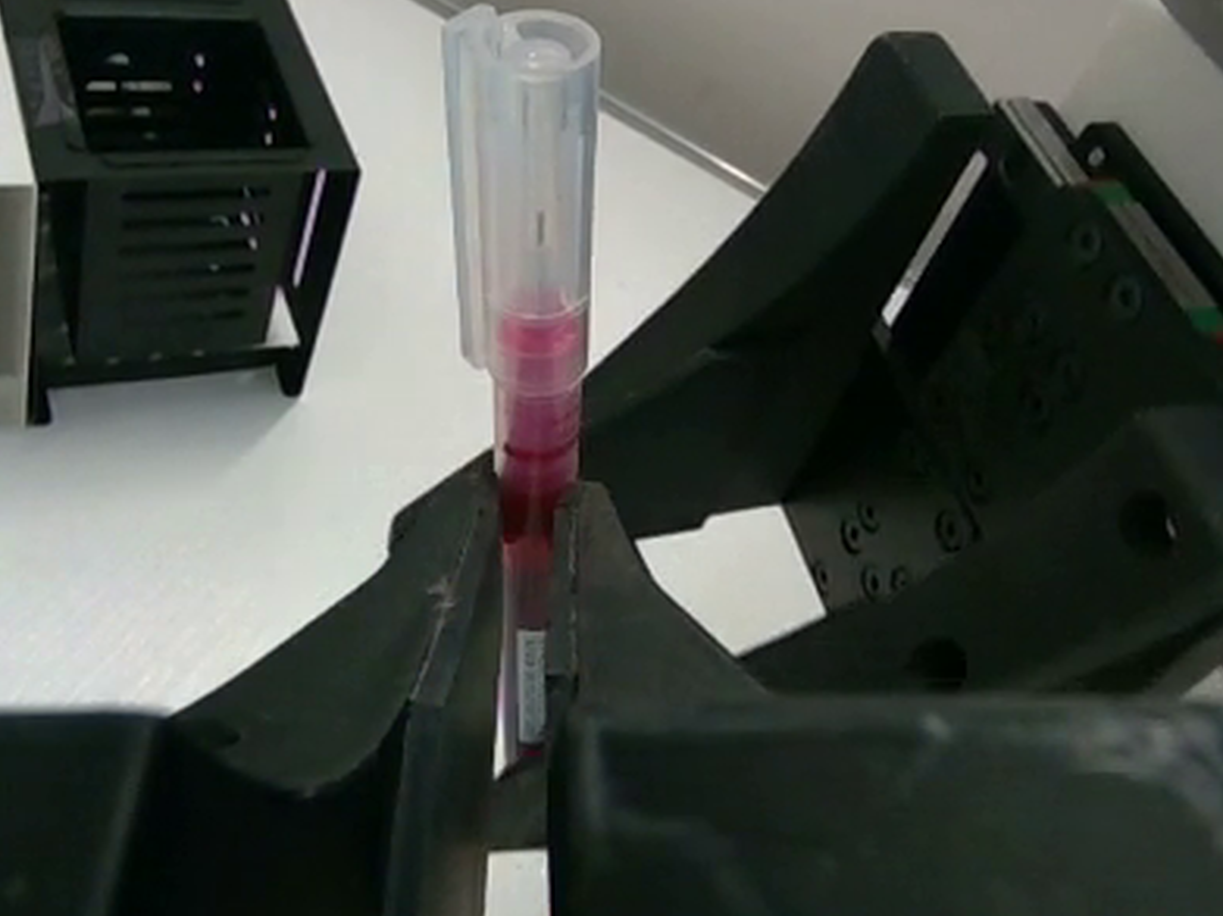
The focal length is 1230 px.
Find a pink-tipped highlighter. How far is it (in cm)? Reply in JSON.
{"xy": [520, 67], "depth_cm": 10.4}
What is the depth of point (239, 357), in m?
0.509
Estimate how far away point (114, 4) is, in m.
0.445
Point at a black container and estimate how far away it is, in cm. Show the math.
Location: (195, 167)
Endpoints: (30, 138), (328, 105)
Span in pixels = √((328 - 30)² + (138 - 105)²) = 300 px
True span ≈ 10.4 cm
Distance = focal length · true span / span in pixels = 1230 · 10.4 / 300 = 42.6 cm
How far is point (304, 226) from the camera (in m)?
0.458
